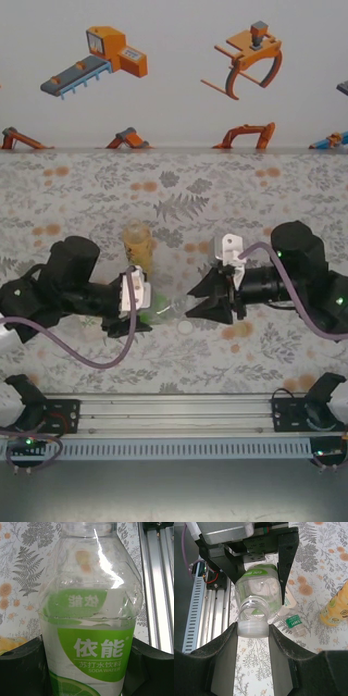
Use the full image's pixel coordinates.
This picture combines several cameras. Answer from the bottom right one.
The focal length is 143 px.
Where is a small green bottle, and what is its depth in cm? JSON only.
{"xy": [294, 623], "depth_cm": 38.8}
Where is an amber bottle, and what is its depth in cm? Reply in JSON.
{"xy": [343, 603], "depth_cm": 30.7}
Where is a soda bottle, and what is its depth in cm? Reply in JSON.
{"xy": [258, 591], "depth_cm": 16.8}
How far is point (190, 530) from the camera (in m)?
0.38
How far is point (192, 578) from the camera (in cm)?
51.8
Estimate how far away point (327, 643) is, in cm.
40.3
